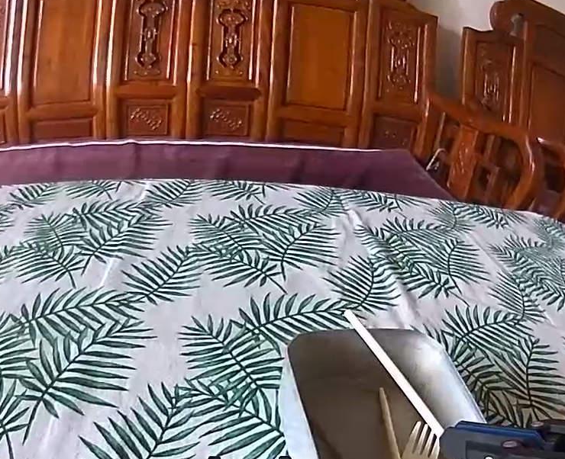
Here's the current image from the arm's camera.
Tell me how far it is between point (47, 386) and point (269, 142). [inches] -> They're about 43.0 in apart.
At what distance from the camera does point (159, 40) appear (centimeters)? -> Roughly 121.4 cm from the viewpoint.
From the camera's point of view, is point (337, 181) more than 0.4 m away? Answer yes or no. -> yes
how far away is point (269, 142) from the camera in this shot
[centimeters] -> It's about 132.9 cm away.
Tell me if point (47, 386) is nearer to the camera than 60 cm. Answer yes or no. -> yes
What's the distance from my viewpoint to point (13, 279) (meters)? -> Roughly 0.426 m from the viewpoint.
